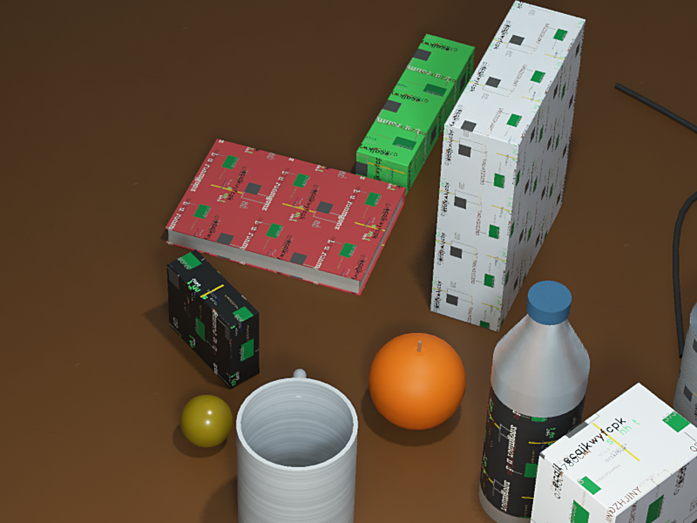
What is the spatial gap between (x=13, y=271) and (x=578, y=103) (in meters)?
0.529

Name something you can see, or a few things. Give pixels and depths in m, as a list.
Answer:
- box (213, 319): 1.740 m
- bottle (531, 401): 1.580 m

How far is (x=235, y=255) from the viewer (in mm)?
1868

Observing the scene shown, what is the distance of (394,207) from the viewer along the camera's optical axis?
6.218ft

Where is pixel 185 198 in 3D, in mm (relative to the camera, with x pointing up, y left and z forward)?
(53, 137, 1897)

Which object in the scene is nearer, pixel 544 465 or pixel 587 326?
pixel 544 465

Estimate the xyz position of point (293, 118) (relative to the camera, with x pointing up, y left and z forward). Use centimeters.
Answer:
(12.7, 4.9, 199.8)

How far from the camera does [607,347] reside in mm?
1815

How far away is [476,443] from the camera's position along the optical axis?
68.58 inches

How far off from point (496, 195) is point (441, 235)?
0.073 meters

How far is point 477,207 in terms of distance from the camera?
68.39 inches

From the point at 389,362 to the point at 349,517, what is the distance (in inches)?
5.00

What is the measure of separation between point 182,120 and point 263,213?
15.5cm

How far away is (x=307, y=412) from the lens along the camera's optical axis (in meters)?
1.664

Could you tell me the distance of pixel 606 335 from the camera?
182.5 centimetres

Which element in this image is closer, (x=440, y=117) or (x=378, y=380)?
(x=378, y=380)

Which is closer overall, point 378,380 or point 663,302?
point 378,380

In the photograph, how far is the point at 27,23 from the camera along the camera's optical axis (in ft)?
6.822
